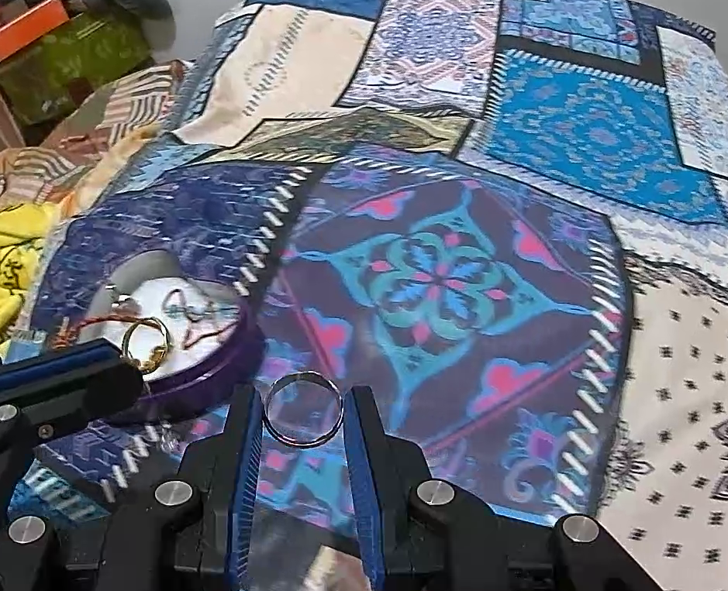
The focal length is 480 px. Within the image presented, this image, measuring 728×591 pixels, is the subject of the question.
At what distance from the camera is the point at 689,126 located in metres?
0.445

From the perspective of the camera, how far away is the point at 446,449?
214 millimetres

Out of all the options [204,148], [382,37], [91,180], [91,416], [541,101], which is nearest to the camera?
[91,416]

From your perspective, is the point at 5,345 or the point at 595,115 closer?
the point at 5,345

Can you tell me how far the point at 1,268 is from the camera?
0.441 meters

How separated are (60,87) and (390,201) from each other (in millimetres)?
1539

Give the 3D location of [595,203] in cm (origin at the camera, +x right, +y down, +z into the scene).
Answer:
(18.6, -7.1, 34.5)

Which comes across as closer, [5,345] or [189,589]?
[189,589]

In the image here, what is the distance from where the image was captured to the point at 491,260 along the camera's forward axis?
0.845 ft

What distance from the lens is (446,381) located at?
0.224 m

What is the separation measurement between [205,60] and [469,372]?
1.864ft

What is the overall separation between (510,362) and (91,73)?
166.8cm

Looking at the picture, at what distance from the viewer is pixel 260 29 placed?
0.576m

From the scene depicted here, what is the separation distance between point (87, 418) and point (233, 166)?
252mm

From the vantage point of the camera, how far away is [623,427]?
0.199m

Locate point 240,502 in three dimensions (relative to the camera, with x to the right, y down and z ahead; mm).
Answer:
(-21, 37, 77)

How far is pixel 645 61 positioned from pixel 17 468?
69.6cm

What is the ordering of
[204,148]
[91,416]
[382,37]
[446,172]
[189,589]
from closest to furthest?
[189,589]
[91,416]
[446,172]
[204,148]
[382,37]

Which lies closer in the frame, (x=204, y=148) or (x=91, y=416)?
(x=91, y=416)

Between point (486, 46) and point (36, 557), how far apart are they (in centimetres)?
63.4

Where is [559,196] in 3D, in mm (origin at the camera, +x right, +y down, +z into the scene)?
(149, -73, 336)

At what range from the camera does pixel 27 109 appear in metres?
1.356

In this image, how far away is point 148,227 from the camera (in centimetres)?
32.2
